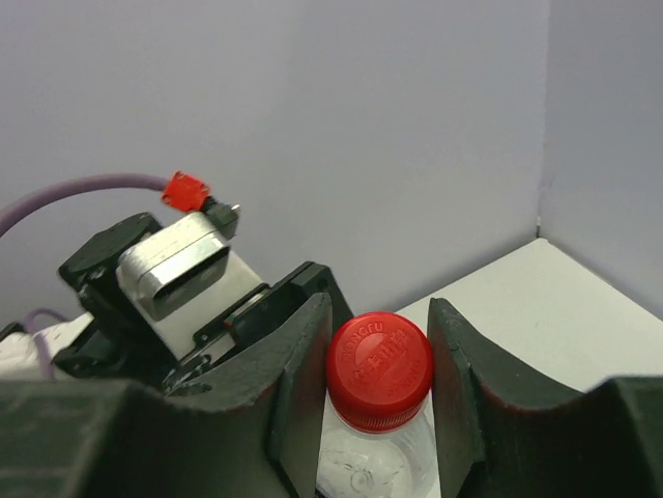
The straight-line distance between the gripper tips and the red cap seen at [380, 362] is 3.0 centimetres.
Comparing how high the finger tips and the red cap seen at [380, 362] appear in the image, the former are higher.
